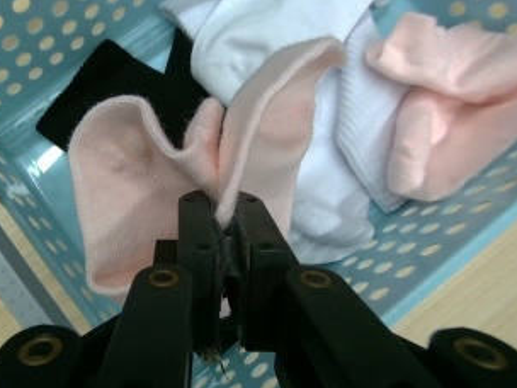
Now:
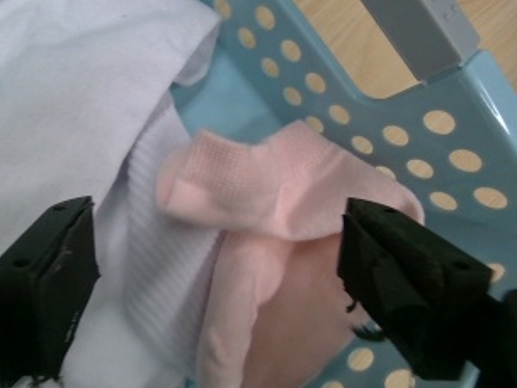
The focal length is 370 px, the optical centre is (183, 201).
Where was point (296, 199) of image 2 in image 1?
[463, 68]
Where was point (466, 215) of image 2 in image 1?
out of view
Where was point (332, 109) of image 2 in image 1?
[491, 8]
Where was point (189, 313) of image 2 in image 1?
[380, 146]
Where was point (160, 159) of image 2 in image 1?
[365, 44]
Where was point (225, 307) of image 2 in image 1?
[412, 130]
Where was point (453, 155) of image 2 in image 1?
out of view
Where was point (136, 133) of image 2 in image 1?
[352, 26]
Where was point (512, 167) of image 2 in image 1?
out of view
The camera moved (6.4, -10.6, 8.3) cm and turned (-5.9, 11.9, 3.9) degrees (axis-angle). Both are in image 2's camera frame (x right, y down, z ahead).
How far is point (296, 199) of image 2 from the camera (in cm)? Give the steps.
Same point in image 1: (463, 68)
Lens distortion: small
Without the rotation = (463, 68) rotated by (5.9, -11.9, -3.9) degrees = (356, 27)
Disparity in y = 27 − 199 = -172 px
Pixels from centre = 27 − 201 = -174 px
Depth = (focal length × move down − pixels from centre × move ahead) ÷ disparity = (370 × (-10.6) − (-174) × 8.3) ÷ (-172) = (-3922 − (-1444.2)) ÷ (-172) = -2477.8 ÷ (-172) = 14.4 cm
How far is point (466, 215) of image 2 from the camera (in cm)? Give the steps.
Same point in image 1: out of view, so can't triangulate
Depth ≈ 12.6 cm
